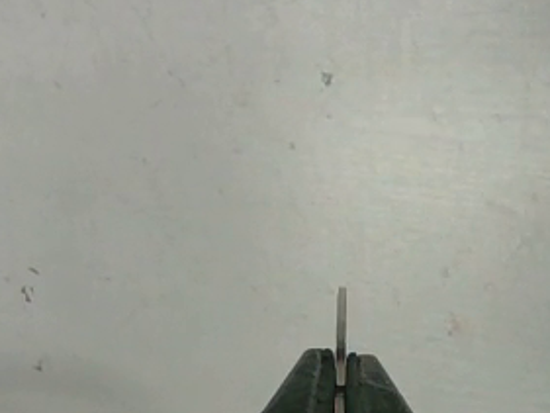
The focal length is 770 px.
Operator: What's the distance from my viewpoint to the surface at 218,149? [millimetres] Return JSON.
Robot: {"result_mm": 319}
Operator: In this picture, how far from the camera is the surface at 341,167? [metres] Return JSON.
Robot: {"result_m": 0.298}
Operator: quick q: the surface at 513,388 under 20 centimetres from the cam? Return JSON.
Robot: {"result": false}
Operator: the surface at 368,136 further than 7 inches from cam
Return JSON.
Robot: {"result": true}
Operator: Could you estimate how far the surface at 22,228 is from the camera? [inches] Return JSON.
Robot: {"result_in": 15.0}
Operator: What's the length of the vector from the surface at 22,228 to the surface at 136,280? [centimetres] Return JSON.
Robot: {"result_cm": 6.4}
